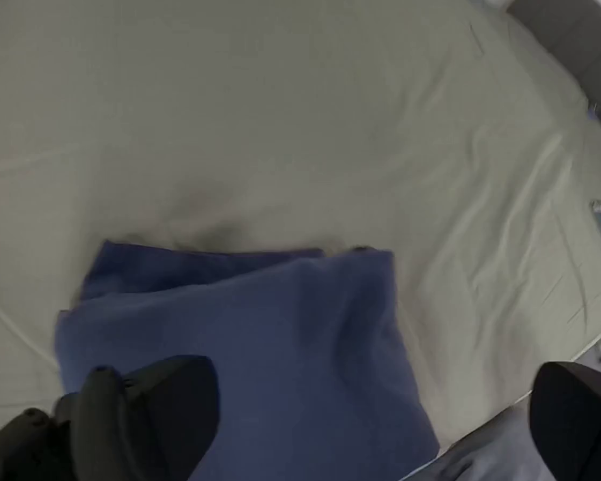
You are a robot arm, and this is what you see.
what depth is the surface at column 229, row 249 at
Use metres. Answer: Approximately 0.221 metres.
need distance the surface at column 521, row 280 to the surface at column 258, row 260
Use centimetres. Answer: About 29.4 centimetres.
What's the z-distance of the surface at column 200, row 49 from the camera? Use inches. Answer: 11.3 inches or so.
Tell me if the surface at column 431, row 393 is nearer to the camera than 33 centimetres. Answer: Yes
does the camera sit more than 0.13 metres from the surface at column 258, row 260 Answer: Yes
